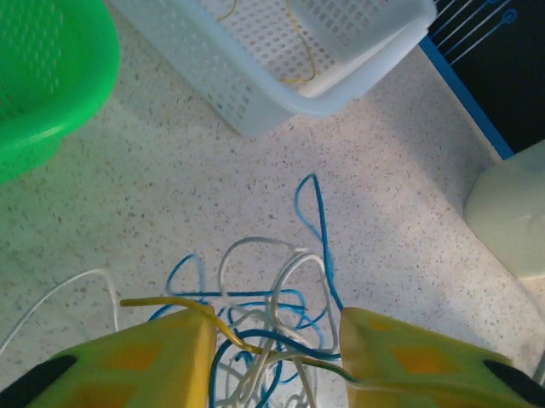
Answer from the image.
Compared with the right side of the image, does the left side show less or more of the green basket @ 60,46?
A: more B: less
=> A
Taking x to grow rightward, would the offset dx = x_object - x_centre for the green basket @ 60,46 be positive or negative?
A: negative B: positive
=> A
